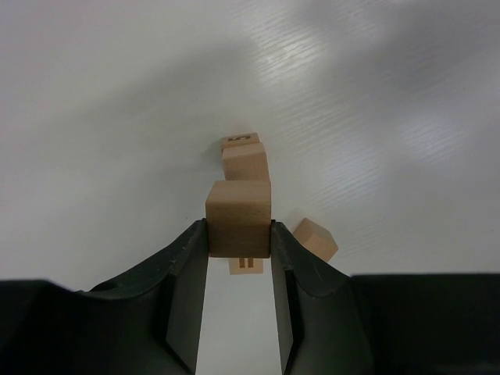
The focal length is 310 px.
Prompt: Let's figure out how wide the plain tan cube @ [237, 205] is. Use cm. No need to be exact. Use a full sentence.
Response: To grasp the plain tan cube @ [237, 205], the gripper must open about 3 cm.

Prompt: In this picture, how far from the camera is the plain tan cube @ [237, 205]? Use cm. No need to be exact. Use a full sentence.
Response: From where the picture was taken, the plain tan cube @ [237, 205] is about 14 cm away.

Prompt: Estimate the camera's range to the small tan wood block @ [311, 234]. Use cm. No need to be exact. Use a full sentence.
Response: The small tan wood block @ [311, 234] is at a depth of 26 cm.

